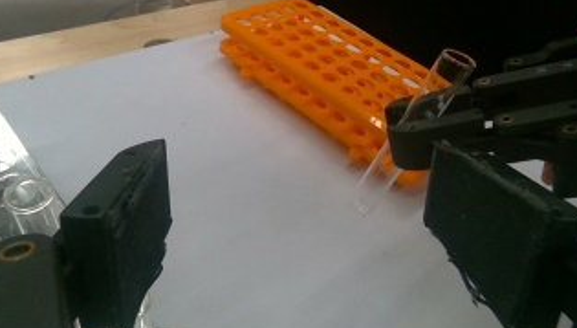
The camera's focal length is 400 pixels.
**By what amount is the orange rack at <328, 55> deeper than the point at <303, 294>? Answer in a sentence.**
The depth gap between the point at <303, 294> and the farther orange rack at <328, 55> is 0.124 m.

**which is deeper the point at <484, 81> or the point at <440, 218>
Answer in a sentence.**
Of the point at <484, 81> and the point at <440, 218>, the one farther from the camera is the point at <484, 81>.

**which of the point at <207, 99> and the point at <444, 121> does the camera see from farther away
Answer in a sentence.**
In terms of distance to the camera, between the point at <207, 99> and the point at <444, 121> the larger belongs to the point at <207, 99>.

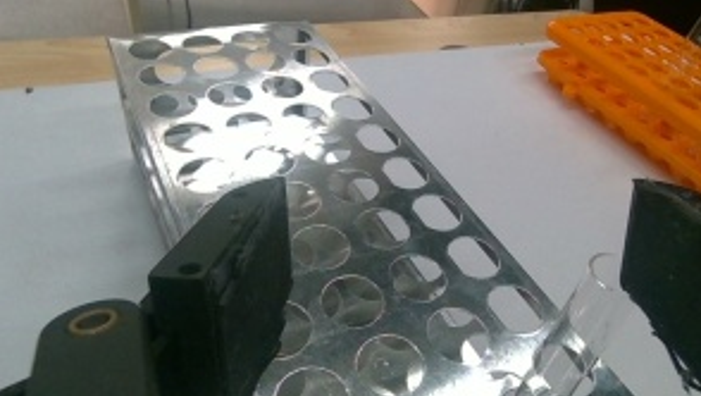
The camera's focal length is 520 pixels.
**By what amount is the orange rack at <687, 108> deeper than the metal rack at <294, 158>? Answer in a sentence.**
The depth gap between the metal rack at <294, 158> and the farther orange rack at <687, 108> is 0.128 m.

**which is deeper the point at <356, 335> or the point at <184, 320>
Answer in a sentence.**
Of the point at <356, 335> and the point at <184, 320>, the one farther from the camera is the point at <356, 335>.

**which of the point at <473, 141> and the point at <439, 301> does the camera see from farther away
Answer in a sentence.**
In terms of distance to the camera, between the point at <473, 141> and the point at <439, 301> the larger belongs to the point at <473, 141>.

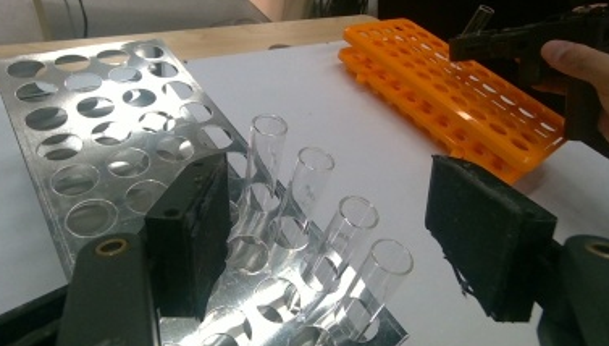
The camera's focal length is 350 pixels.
**By what amount is the point at <298, 4> deeper than the point at <588, 225>? Answer in a sentence.**
The depth gap between the point at <588, 225> and the farther point at <298, 4> is 1.483 m.

**which is deeper the perforated metal test tube rack at <104, 135> or the point at <566, 80>
Answer in a sentence.**
Of the perforated metal test tube rack at <104, 135> and the point at <566, 80>, the one farther from the camera is the point at <566, 80>.

**which of the point at <163, 147> and the point at <184, 50> does the camera see from farther away
Answer in a sentence.**
In terms of distance to the camera, between the point at <163, 147> and the point at <184, 50> the larger belongs to the point at <184, 50>.

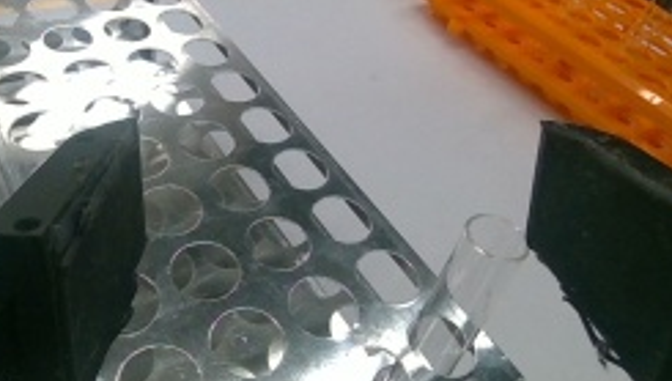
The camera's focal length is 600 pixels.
**By what amount is the point at <407, 272> deeper than the point at <569, 195>? Answer in a sentence.**
The depth gap between the point at <569, 195> and the farther point at <407, 272> is 0.083 m.

**which is deeper the point at <563, 319> or the point at <108, 78>
Answer in a sentence.**
Of the point at <563, 319> and the point at <108, 78>, the one farther from the camera is the point at <563, 319>.

**which of the shiny perforated metal tube rack at <204, 234> and the point at <588, 12> does the camera see from farther away
Answer in a sentence.**
In terms of distance to the camera, between the shiny perforated metal tube rack at <204, 234> and the point at <588, 12> the larger belongs to the point at <588, 12>.

